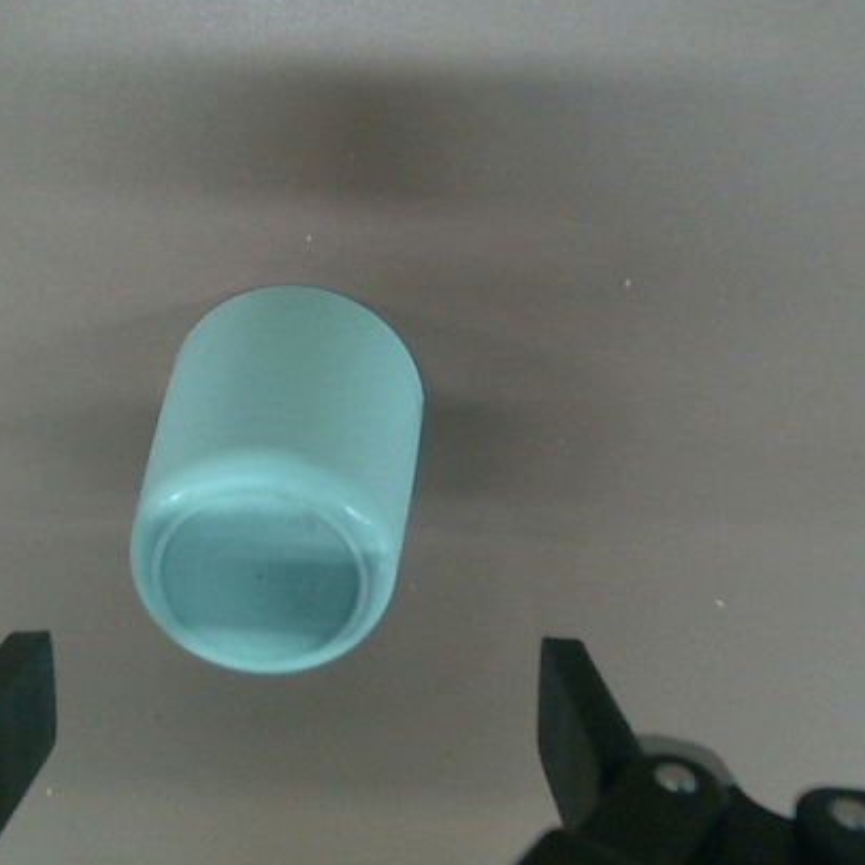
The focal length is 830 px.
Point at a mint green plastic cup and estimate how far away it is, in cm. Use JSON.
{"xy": [280, 471], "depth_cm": 16.8}
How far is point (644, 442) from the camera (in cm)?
24.9
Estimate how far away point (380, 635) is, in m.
0.28
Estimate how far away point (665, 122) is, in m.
0.21
